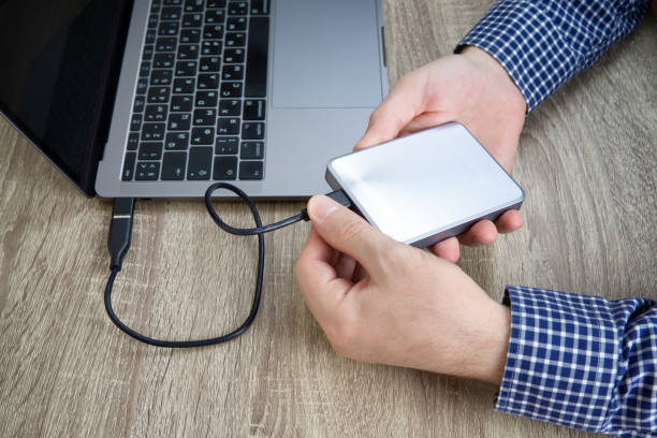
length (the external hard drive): 0.131 m.
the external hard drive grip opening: 0.078 m.
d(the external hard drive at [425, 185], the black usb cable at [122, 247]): 0.217 m.
